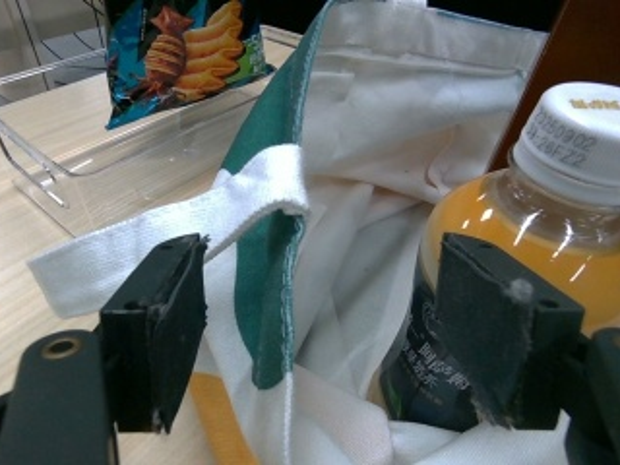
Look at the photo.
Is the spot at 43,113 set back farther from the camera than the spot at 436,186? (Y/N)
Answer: Y
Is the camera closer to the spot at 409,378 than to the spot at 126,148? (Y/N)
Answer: Y
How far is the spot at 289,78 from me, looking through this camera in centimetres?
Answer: It's roughly 16.7 cm from the lens.
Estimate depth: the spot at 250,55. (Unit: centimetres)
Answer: That's 34.8 cm.
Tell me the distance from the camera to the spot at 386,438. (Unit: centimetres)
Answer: Roughly 15.5 cm from the viewpoint.
